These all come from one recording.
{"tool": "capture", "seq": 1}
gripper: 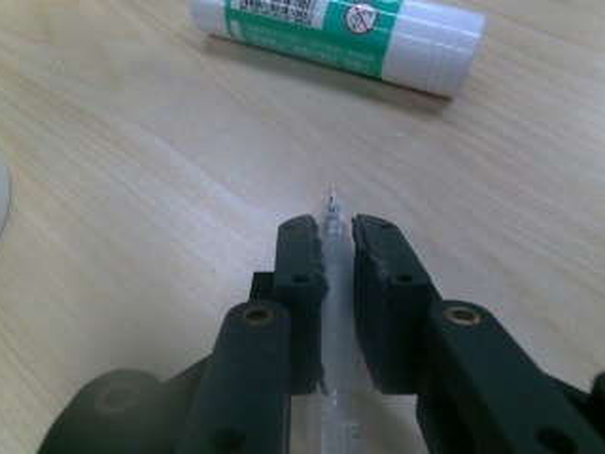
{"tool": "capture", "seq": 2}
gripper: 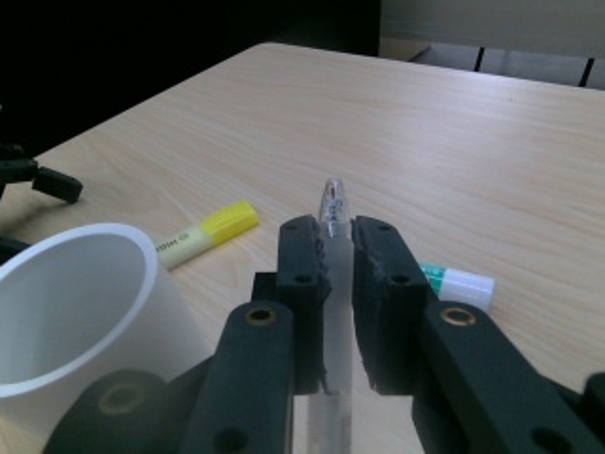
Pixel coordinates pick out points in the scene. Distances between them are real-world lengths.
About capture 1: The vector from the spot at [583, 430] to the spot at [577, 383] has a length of 6.7 cm.
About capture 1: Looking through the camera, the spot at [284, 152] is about 13.4 cm away.
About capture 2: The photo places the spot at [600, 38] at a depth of 132.9 cm.
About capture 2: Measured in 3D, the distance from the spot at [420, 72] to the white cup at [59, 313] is 44.0 cm.
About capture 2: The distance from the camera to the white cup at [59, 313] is 20.2 cm.
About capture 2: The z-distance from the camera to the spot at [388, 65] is 51.1 cm.
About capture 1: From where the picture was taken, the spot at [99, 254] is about 12.0 cm away.
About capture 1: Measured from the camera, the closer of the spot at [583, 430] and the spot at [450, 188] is the spot at [583, 430].
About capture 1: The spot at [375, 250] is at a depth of 8.4 cm.
